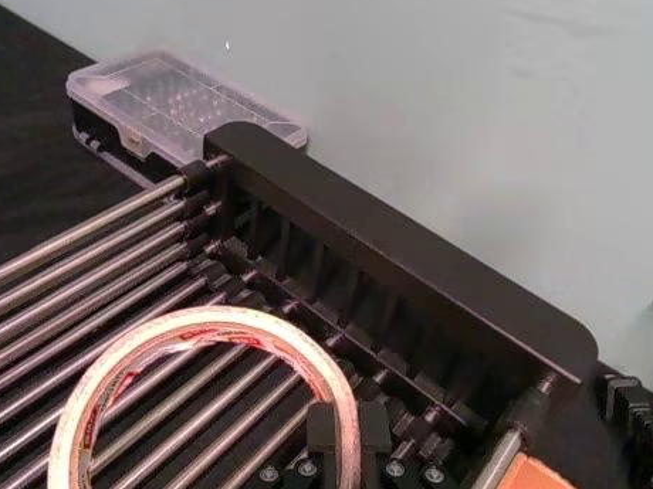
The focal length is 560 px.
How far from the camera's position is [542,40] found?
26.8 cm

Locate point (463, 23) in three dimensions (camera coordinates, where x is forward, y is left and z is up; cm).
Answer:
(29.0, -7.1, 11.5)

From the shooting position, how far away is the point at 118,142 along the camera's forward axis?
0.386 metres

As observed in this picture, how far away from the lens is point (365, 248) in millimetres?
254

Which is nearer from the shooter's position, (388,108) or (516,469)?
(516,469)

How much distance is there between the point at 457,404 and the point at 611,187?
13.4 cm

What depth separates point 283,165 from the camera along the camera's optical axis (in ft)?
0.944

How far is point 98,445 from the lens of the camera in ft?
0.813

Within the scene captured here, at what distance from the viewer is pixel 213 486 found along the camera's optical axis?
24.3cm

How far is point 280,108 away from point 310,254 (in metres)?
0.152

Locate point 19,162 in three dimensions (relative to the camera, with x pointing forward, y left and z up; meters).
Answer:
(0.397, 0.219, 0.059)

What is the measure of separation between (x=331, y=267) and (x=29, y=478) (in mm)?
164

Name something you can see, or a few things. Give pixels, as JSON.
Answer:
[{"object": "white tape", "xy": [189, 350]}]

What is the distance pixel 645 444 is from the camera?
273 millimetres

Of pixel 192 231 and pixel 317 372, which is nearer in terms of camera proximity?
pixel 317 372

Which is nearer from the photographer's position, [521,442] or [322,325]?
[521,442]

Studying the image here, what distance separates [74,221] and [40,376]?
0.391 feet

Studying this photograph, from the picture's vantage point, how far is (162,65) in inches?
16.71
